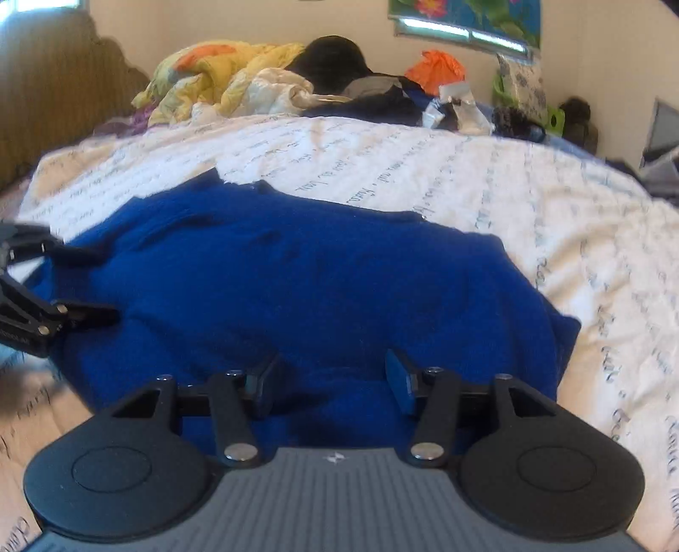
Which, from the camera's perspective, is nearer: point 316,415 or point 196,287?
point 316,415

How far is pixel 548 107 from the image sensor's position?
177.5 centimetres

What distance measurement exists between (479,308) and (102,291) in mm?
274

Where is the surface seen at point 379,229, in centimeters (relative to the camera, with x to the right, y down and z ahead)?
(3.6, -4.5, 25.6)

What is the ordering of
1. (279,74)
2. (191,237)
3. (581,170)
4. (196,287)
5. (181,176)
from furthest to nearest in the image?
(279,74) → (581,170) → (181,176) → (191,237) → (196,287)

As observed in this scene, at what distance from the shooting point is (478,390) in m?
0.084

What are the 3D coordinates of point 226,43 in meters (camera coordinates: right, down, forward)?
(-0.383, -0.842, 0.821)

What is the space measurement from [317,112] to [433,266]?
28.22 inches

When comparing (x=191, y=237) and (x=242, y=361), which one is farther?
(x=191, y=237)

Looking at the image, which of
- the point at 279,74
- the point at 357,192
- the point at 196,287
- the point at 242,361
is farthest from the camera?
the point at 279,74

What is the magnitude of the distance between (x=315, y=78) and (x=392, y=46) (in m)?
1.409

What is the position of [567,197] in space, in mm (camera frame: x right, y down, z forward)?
(345, -130, 367)

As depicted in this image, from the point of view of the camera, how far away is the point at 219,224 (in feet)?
0.893

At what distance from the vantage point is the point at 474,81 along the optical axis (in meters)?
1.856

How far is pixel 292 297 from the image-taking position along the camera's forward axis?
19.3 centimetres

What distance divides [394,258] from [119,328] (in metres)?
0.188

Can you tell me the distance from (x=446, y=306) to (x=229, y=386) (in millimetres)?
137

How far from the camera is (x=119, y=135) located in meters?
0.843

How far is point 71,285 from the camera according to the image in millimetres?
203

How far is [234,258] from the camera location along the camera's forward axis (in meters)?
0.226

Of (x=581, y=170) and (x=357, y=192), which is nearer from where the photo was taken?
(x=357, y=192)

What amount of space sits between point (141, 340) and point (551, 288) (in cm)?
29.4

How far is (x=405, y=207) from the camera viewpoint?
0.319 meters
